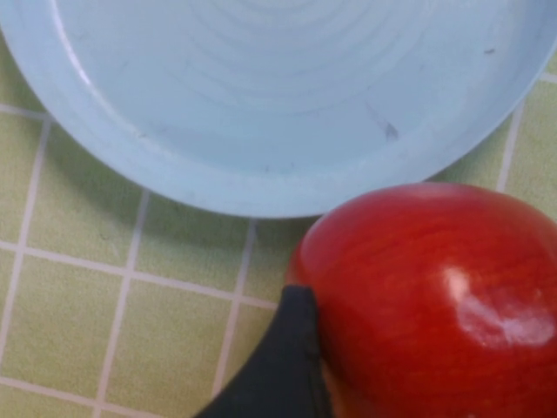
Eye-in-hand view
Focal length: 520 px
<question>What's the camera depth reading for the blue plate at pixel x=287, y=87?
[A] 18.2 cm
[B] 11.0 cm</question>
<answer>A</answer>
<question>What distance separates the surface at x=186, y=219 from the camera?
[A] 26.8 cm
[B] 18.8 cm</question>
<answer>B</answer>
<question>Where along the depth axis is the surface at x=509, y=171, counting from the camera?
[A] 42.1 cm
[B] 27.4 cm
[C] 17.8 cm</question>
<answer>C</answer>
